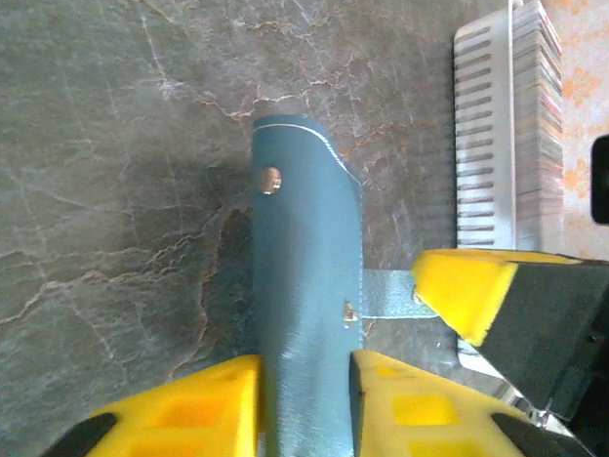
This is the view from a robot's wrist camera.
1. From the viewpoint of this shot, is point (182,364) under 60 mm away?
No
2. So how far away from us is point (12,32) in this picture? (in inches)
3.3 in
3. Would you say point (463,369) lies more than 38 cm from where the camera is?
No
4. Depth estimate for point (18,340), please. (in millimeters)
83 mm
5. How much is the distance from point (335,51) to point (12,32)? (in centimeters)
12.4 cm
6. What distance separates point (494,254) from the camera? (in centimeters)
16.2 cm
